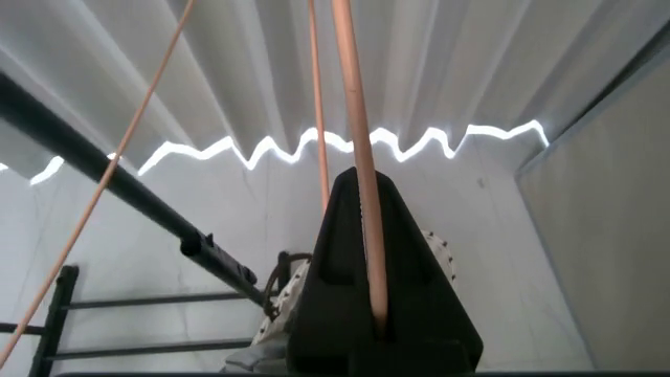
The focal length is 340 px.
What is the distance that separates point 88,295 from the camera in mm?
1106

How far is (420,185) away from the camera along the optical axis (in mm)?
1270

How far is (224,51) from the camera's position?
89.9 centimetres

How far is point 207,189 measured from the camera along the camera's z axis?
127.2 cm

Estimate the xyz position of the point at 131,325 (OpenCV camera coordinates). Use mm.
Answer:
(-642, 437, 1063)

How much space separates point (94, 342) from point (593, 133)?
1.641m

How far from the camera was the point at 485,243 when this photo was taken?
3.818 feet

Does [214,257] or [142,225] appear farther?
[142,225]

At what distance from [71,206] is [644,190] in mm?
1812

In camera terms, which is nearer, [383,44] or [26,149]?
[383,44]

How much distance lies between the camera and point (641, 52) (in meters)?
0.896

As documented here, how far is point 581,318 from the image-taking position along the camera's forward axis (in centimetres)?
101.8

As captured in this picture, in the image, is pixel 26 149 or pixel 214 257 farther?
pixel 26 149

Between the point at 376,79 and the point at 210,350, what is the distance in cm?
97.2

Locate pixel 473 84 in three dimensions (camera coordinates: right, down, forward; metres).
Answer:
(0.439, -0.324, 1.046)

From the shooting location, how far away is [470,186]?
4.150ft

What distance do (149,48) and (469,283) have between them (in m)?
1.180

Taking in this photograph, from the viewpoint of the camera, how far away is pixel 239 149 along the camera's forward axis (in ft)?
4.034

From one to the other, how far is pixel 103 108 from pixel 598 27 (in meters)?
1.450

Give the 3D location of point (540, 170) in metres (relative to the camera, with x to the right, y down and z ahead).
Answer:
(0.729, -0.064, 1.173)

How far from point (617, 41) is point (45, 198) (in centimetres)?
195.4

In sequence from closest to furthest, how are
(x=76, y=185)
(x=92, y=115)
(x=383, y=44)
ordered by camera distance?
(x=383, y=44) → (x=92, y=115) → (x=76, y=185)

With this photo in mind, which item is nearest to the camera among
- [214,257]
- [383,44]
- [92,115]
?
[214,257]
